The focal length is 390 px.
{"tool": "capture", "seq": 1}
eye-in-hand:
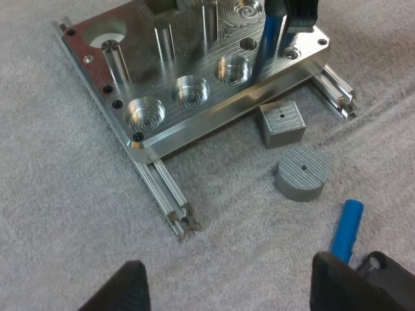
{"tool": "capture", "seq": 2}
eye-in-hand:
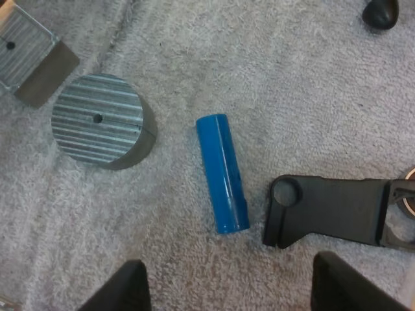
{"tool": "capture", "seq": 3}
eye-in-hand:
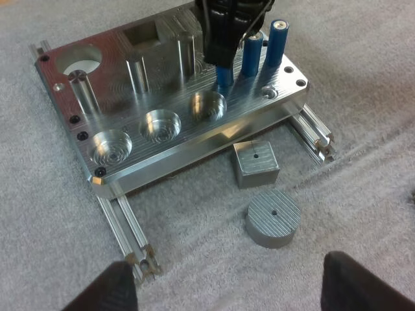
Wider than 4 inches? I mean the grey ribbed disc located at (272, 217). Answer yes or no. no
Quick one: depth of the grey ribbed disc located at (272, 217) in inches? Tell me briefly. The grey ribbed disc located at (272, 217) sits about 14.4 inches away.
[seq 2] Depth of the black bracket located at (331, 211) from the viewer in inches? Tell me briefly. About 8.1 inches.
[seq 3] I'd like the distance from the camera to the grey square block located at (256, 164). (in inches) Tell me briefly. The camera is 15.5 inches from the grey square block located at (256, 164).
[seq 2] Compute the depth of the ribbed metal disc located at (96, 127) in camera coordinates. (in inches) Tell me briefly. Somewhere near 8.1 inches.
